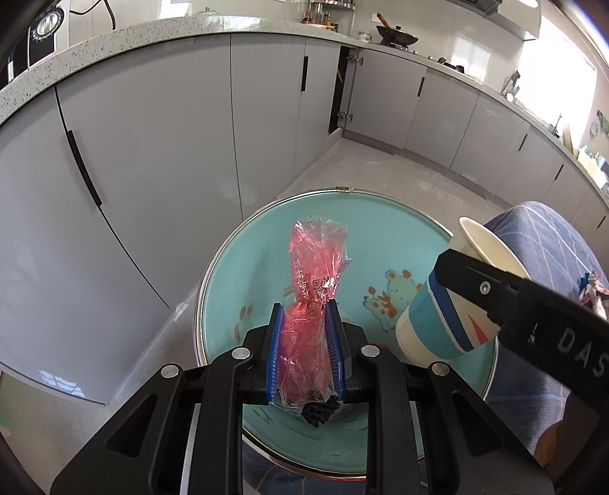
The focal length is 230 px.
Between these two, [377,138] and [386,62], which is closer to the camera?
[386,62]

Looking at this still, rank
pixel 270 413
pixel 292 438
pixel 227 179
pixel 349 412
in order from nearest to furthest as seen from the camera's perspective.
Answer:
1. pixel 292 438
2. pixel 270 413
3. pixel 349 412
4. pixel 227 179

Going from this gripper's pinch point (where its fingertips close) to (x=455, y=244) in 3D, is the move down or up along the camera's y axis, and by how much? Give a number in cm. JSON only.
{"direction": "up", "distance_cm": 3.8}

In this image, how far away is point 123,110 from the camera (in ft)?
0.838

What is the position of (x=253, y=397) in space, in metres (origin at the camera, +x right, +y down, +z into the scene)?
(-0.016, 0.049, 0.066)

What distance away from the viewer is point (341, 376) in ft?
0.232

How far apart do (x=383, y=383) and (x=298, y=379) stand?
0.052m

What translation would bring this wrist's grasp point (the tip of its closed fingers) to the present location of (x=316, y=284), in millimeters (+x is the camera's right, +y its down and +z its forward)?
(10, -14, 10)

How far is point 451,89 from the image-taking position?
100.2cm

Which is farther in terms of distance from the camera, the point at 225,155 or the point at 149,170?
the point at 225,155

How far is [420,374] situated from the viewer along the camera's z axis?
0.070 m

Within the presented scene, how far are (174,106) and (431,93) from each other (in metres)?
1.511

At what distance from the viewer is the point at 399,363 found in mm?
69

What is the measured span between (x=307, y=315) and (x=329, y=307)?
1.6cm

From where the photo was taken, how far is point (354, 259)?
26.6 centimetres

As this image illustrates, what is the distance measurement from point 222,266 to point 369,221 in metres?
0.147

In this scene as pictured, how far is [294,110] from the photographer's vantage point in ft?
2.609

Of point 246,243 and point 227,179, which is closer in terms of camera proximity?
point 246,243

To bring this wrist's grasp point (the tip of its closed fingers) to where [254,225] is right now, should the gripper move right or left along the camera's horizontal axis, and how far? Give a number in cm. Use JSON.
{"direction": "left", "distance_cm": 3.6}

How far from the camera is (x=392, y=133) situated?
56.71 inches

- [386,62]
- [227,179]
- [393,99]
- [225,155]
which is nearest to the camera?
[225,155]

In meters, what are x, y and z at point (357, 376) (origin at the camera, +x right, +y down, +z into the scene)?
(0.019, 0.042, 0.070)

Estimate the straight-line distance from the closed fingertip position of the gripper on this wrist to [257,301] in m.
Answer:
0.112

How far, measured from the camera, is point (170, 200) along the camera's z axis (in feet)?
1.542

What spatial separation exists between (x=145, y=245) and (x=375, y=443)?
0.550 meters

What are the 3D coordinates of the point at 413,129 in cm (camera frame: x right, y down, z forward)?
(78.1, -84.1, 135.2)

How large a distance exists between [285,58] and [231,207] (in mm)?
529
